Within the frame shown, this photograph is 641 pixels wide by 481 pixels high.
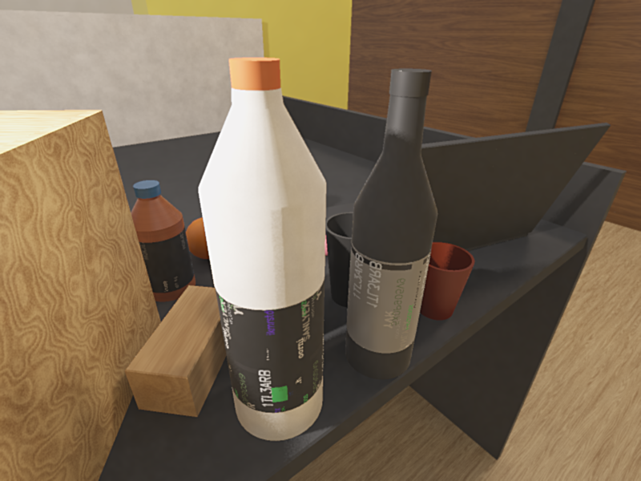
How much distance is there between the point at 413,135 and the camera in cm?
28.6

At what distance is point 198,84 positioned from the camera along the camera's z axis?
4.156ft

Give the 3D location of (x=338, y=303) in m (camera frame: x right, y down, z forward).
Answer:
(0.025, 0.087, 0.499)

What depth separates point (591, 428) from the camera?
112.3 cm

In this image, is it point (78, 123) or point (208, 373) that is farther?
point (208, 373)

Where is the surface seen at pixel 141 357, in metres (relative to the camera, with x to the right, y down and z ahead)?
(-0.170, 0.111, 0.343)

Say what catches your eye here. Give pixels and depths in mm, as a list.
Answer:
- block [180, 356]: 345 mm
- bottle [162, 242]: 461 mm
- cup [445, 281]: 435 mm

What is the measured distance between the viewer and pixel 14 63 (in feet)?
3.153

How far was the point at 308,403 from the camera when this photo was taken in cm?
32.7

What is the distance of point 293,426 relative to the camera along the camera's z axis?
32.8 centimetres

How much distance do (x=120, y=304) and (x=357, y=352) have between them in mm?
245

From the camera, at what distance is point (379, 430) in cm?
111.1

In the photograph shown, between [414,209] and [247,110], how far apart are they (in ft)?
0.514

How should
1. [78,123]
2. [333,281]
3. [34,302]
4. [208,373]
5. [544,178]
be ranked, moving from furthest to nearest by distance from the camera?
[544,178] → [333,281] → [208,373] → [78,123] → [34,302]

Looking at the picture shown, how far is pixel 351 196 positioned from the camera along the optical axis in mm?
838

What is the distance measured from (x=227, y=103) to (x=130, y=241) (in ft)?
3.656

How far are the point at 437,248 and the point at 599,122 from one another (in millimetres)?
2479

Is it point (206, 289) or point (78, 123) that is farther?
point (206, 289)
